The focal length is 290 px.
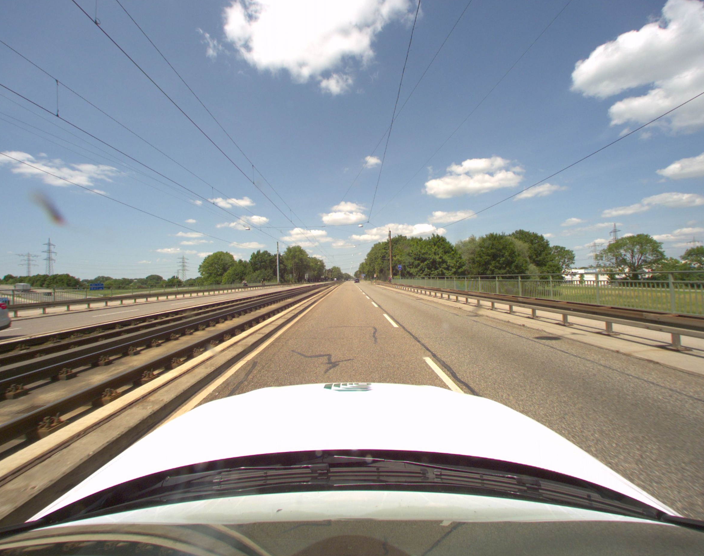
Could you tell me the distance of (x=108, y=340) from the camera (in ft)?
20.9

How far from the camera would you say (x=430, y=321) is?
31.7 feet

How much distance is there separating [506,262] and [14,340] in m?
72.0

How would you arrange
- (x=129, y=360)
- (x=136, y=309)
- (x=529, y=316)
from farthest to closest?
(x=136, y=309) → (x=529, y=316) → (x=129, y=360)

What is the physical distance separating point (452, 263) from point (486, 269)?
2025 centimetres

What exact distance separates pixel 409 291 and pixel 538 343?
21275 mm

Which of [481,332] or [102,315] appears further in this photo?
[102,315]

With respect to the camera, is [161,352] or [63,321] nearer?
[161,352]

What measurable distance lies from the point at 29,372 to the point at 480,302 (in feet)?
51.8

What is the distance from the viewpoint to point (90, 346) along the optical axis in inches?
236

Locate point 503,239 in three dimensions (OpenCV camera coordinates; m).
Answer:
(35.52, -8.91, 69.25)

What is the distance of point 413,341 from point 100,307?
21.6m

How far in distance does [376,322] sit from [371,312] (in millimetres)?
2998

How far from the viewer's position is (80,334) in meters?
7.97

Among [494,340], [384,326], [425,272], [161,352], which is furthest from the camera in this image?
[425,272]

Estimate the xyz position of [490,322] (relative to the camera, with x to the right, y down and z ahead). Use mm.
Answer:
(4391, 1382, 9372)

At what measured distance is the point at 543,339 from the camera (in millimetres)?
6822

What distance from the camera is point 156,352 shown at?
6284 millimetres

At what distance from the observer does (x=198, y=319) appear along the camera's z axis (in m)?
10.1

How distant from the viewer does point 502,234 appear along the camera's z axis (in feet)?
232

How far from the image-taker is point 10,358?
603 centimetres

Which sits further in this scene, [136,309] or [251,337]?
[136,309]

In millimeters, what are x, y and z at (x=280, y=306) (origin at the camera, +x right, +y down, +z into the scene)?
(-3825, 1517, 15501)
